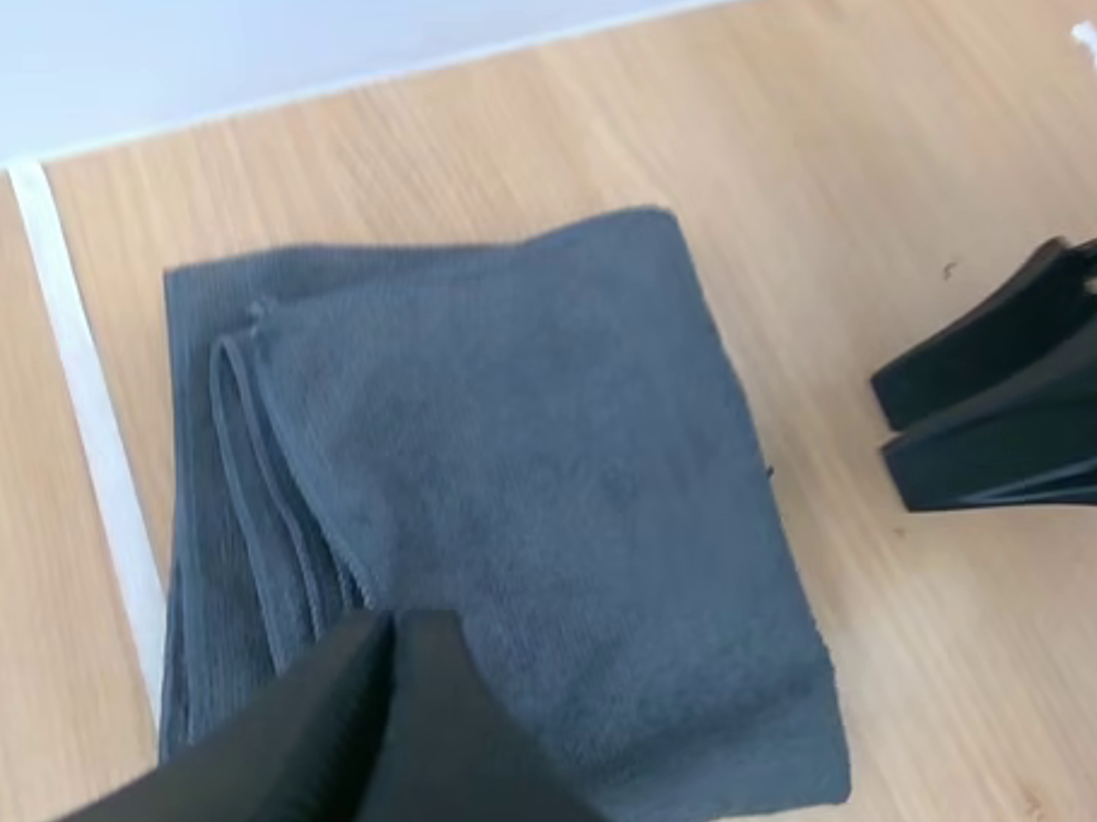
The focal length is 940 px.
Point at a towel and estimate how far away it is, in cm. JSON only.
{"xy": [485, 490], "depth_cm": 30.9}
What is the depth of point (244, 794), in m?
0.073
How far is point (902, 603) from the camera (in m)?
0.313
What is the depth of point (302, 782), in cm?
7.7
